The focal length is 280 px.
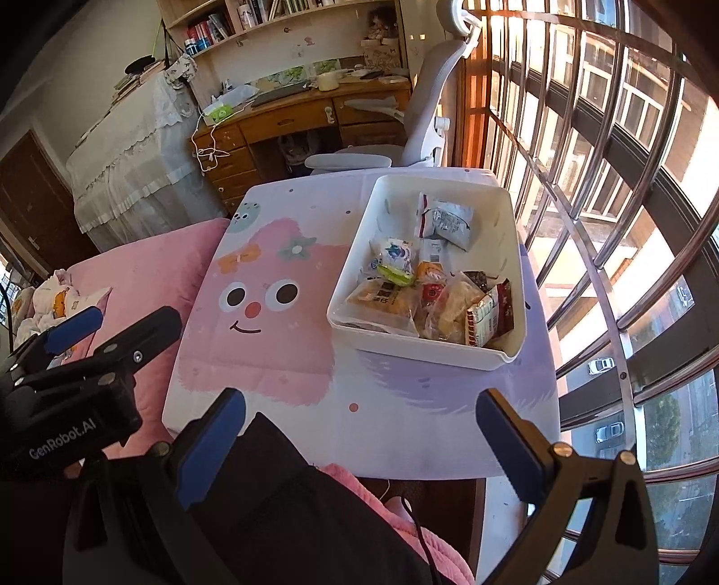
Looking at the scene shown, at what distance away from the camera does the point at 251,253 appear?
549mm

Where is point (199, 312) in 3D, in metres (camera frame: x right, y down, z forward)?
(-0.330, 0.005, 0.496)

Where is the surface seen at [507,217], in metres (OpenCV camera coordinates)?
(0.253, -0.159, 0.407)

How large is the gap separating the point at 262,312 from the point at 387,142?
1093 mm

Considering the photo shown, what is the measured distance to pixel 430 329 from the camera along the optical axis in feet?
1.051

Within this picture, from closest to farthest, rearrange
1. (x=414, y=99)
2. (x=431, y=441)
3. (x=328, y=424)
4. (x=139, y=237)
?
(x=431, y=441)
(x=328, y=424)
(x=414, y=99)
(x=139, y=237)

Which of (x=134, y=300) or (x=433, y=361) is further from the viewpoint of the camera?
(x=134, y=300)

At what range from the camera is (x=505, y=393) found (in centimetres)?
32.9

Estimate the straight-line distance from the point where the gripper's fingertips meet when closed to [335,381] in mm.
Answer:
265

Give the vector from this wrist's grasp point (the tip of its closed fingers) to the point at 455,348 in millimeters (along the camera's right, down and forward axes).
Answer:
(105, 6, 161)

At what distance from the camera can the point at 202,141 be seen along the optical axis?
1084mm

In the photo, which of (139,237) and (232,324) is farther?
(139,237)

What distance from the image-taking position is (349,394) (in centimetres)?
36.9

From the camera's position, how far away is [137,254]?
88.8cm

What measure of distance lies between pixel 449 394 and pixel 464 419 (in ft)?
0.133

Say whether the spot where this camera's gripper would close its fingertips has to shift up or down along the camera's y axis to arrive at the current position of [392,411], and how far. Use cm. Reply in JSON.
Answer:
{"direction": "down", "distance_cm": 9.9}

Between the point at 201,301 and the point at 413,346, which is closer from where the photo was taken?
the point at 413,346

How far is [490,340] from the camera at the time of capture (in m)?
0.354

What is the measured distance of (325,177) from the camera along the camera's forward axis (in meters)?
0.649

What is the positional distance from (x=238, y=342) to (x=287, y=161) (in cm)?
152.8

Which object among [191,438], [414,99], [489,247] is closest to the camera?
[191,438]

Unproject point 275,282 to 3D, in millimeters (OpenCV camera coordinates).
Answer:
(-159, -51, 495)

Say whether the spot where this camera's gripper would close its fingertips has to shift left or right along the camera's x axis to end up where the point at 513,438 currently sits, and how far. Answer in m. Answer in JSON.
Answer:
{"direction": "right", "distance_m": 0.053}

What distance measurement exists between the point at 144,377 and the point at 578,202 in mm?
1109

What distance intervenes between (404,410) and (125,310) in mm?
1011

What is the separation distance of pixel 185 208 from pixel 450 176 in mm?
1545

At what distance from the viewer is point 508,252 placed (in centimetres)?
39.1
